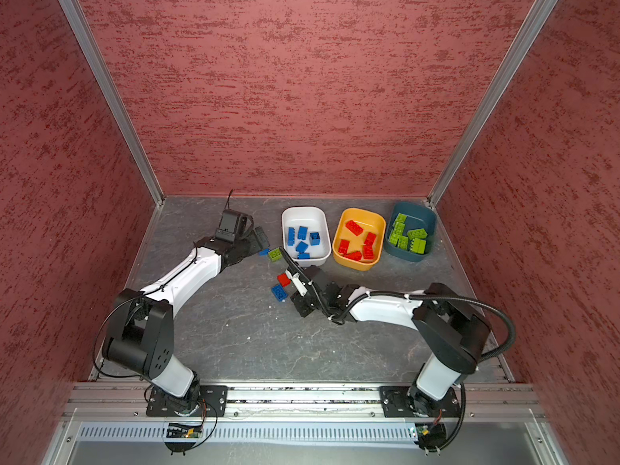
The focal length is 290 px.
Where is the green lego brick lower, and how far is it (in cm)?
(398, 230), 108.2 cm
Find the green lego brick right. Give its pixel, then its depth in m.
(400, 224), 1.107 m
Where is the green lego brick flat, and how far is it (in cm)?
(418, 233), 109.6 cm
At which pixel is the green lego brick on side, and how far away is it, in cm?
(418, 246), 104.4 cm
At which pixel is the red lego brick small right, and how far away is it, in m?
(352, 225), 1.122 m
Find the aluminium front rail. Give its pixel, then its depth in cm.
(93, 402), 76.7 cm
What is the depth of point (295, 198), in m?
1.25
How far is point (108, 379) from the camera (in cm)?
80.4
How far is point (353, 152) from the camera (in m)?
1.09
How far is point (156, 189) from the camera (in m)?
1.22
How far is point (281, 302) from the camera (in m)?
0.94
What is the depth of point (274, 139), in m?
1.04
